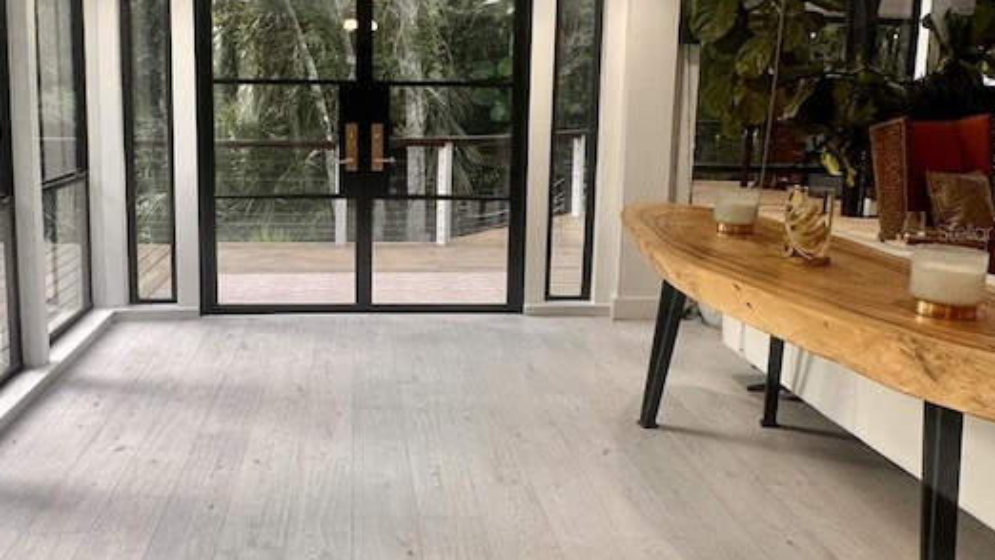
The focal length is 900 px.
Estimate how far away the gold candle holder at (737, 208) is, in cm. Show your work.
Opposite edges: (737, 186), (737, 235)
True span ~ 17.8 cm
Span in the image = 235 - 186 = 49 px
Distance from the camera = focal length * true span / span in the image = 900 * 17.8 / 49 = 326.9 cm
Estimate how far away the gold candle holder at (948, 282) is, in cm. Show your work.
Opposite edges: (909, 281), (987, 281)
True span ~ 17.6 cm
Span in the image = 987 - 909 = 78 px
Distance from the camera = focal length * true span / span in the image = 900 * 17.6 / 78 = 203.1 cm
